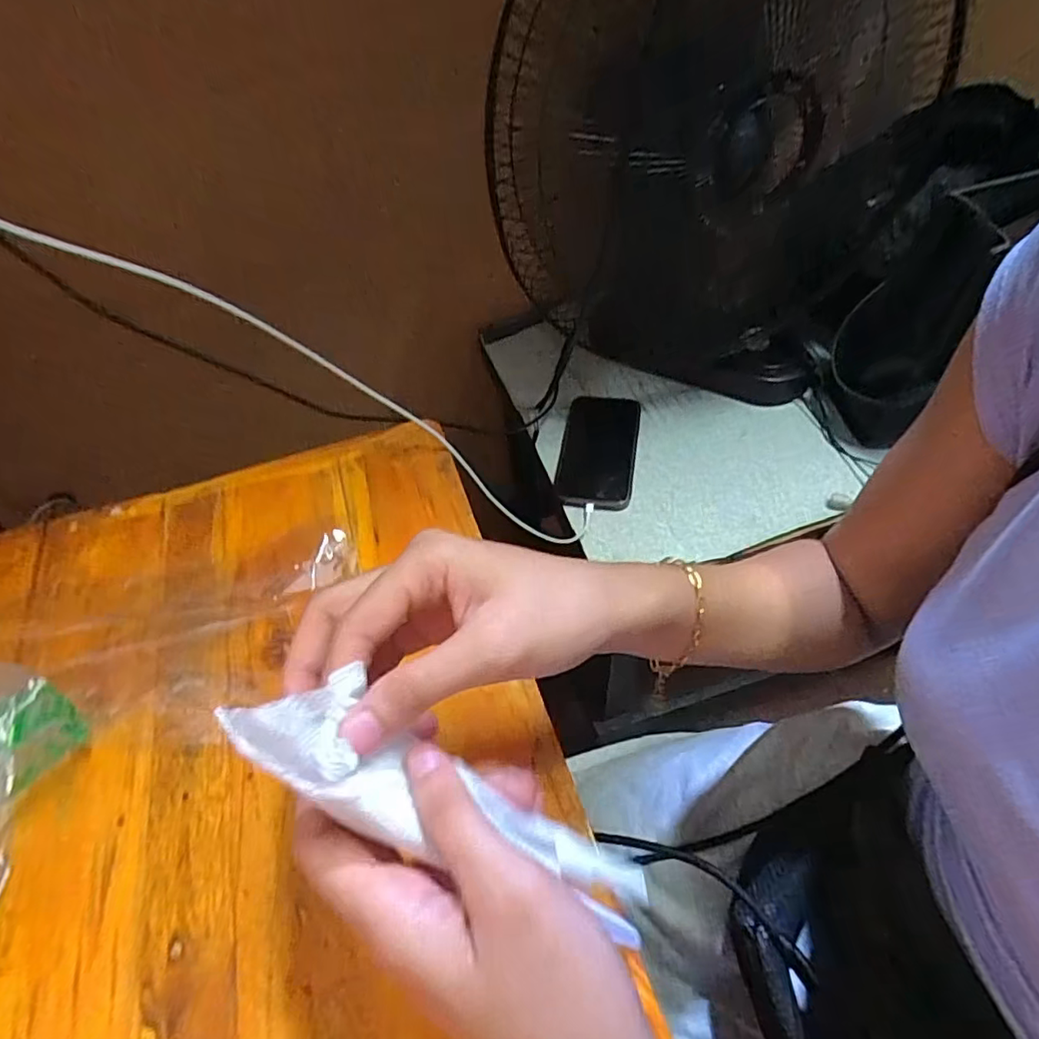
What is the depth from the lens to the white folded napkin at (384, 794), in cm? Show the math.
Edge pixels: (283, 697), (639, 945)
Real span across the line of sight ≈ 15.0 cm
Span in pixels = √((639 − 283)² + (945 − 697)²) = 434 px
Focal length ≈ 580 px
Distance = focal length × real span / span in pixels = 580 × 15.0 / 434 = 20.0 cm
